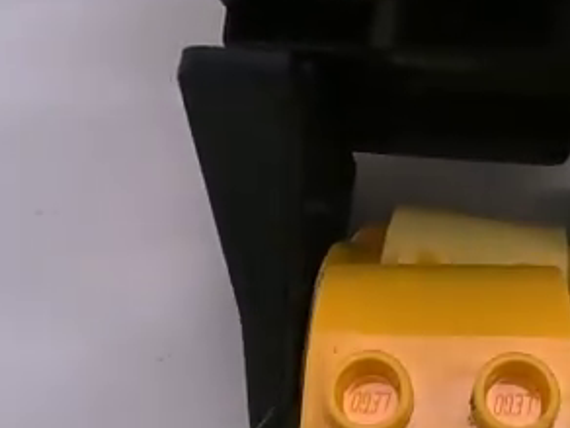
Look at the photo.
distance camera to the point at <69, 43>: 0.24 metres.
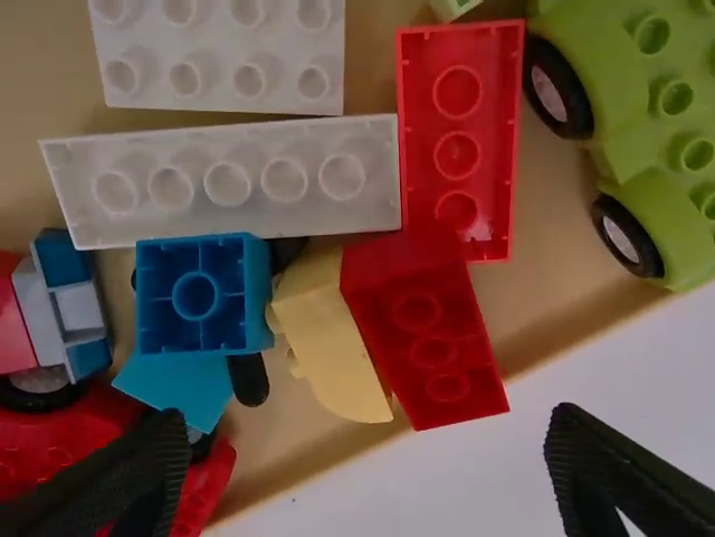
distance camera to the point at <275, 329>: 0.12 metres.
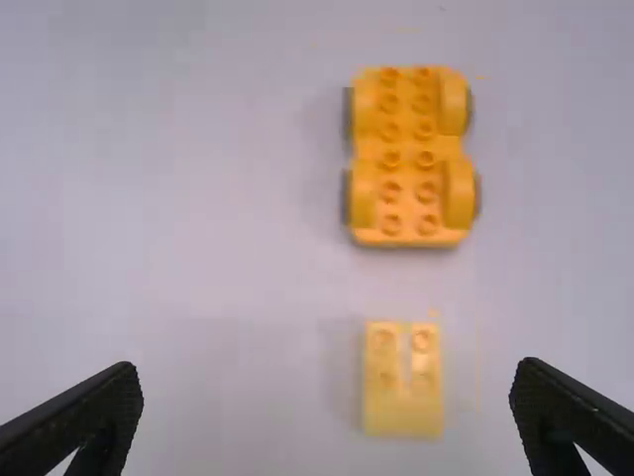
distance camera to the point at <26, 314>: 0.20 metres.
